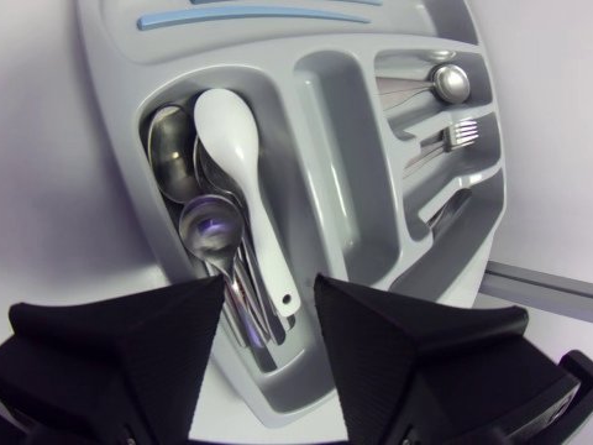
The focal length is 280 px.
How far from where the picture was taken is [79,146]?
0.094 meters

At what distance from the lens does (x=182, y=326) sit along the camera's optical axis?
0.077m

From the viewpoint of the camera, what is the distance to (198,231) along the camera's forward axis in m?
0.110

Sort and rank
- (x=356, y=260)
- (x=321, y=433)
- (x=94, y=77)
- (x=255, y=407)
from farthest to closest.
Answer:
1. (x=321, y=433)
2. (x=356, y=260)
3. (x=255, y=407)
4. (x=94, y=77)

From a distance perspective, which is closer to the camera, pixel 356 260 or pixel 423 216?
pixel 356 260

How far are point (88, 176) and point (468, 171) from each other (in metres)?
0.315

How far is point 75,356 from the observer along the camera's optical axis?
0.129 ft

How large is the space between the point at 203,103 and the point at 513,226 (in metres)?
0.782

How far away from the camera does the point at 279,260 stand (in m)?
0.153

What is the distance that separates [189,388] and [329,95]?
0.153 m

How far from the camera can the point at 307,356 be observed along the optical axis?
0.594ft

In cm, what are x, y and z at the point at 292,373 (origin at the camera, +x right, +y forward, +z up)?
(-0.1, 17.4, -10.5)

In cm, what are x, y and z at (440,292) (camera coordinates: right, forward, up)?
(12.1, 20.9, -5.9)

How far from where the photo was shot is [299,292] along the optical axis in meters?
0.166

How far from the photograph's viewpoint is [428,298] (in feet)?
0.671

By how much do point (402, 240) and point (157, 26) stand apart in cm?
17.8

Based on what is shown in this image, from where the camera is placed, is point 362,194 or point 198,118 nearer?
point 198,118

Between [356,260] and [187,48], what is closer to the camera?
[187,48]

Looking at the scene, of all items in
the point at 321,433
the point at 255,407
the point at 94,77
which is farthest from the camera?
the point at 321,433

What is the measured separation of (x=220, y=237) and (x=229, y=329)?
62 millimetres

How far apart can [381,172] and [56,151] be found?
0.163 meters

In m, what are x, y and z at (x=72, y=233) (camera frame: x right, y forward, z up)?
(-0.101, 0.098, -0.006)

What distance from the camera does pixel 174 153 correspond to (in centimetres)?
10.5
